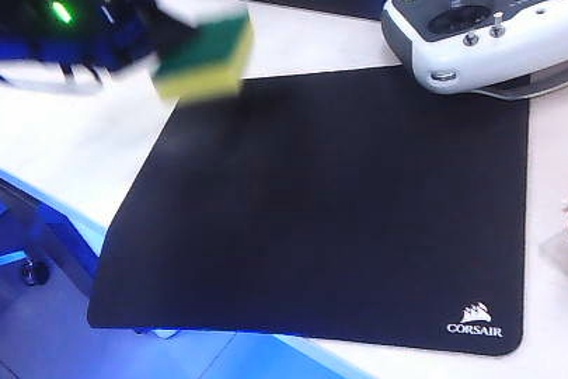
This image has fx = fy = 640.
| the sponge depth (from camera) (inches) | 20.9 |
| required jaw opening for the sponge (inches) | 3.3 |
